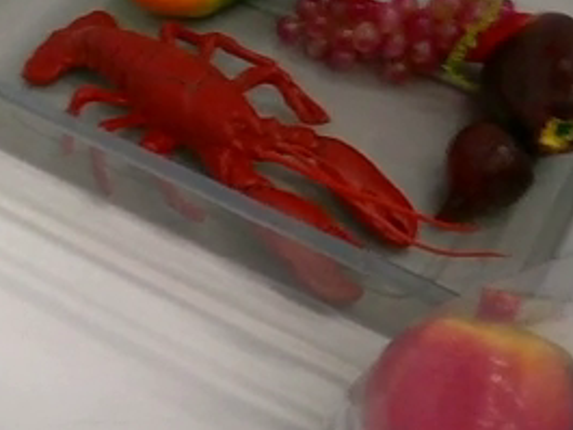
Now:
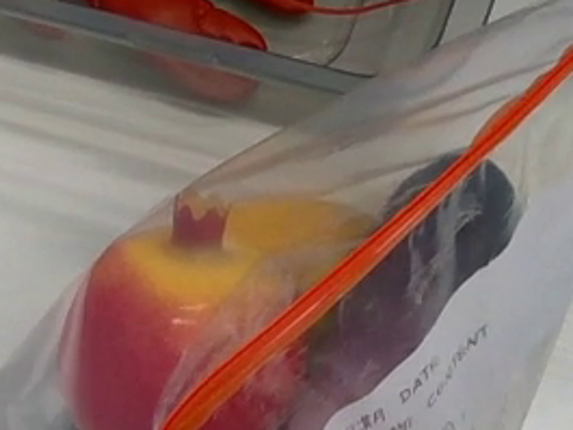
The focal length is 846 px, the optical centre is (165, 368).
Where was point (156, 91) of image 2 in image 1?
[272, 281]
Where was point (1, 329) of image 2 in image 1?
out of view
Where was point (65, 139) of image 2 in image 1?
[186, 302]
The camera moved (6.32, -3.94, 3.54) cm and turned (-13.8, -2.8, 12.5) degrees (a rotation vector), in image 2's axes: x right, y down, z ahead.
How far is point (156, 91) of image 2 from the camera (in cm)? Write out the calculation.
Same point in image 1: (272, 281)
Lens distortion: small
Corrected for the turn = (272, 281) rotated by (13.8, 2.8, -12.5) degrees = (276, 38)
Parallax in x = 276 − 156 = 120 px
Pixels from centre = 276 − 165 = 111 px
Depth = (focal length × move right − pixels from centre × move ahead) ÷ parallax = (846 × 6.32 − 111 × 3.54) ÷ 120 = (5346.72 − 392.94) ÷ 120 = 4953.78 ÷ 120 = 41.3 cm
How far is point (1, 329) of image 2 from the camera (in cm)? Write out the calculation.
Same point in image 1: out of view, so can't triangulate
Depth ≈ 39.9 cm
